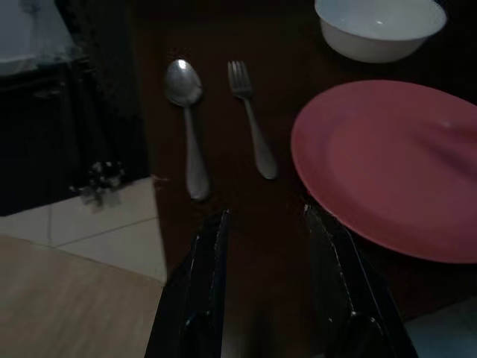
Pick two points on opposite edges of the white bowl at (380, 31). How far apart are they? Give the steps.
Physical size ~ 13.1 cm
Edge pixels: (322, 31), (437, 31)
Size in the image = 437 - 322 = 115 px
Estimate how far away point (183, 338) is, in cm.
6.0
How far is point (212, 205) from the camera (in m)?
0.25
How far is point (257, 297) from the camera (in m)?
0.20
